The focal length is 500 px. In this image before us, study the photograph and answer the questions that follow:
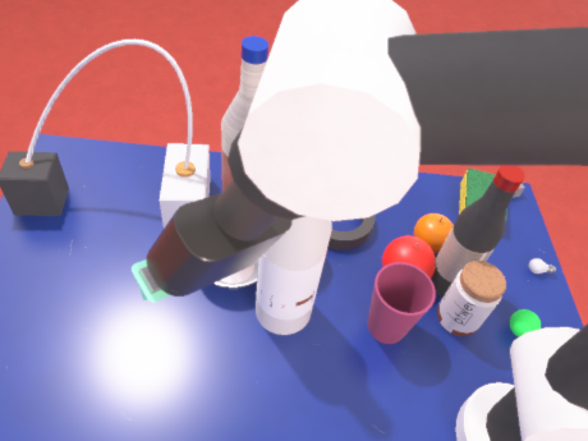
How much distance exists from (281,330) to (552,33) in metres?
0.50

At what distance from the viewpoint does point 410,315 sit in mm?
589

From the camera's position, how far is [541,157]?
242mm

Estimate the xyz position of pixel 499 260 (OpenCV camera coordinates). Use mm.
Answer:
(323, 62, 780)

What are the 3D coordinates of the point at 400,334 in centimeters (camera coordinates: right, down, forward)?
(13.7, 14.6, 64.3)

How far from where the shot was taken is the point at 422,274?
2.067 feet

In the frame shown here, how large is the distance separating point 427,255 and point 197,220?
16.84 inches

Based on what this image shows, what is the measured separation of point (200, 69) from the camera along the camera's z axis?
245.5 centimetres

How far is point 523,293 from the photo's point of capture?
74.4cm

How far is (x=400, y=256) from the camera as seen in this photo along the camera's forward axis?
0.69 m

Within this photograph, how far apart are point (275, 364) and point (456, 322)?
24.5cm

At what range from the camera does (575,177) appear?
2.23 m

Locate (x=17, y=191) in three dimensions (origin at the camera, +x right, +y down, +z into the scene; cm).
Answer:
(-37.7, -4.0, 70.7)

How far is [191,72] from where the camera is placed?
7.986ft

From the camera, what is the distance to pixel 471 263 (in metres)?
0.64
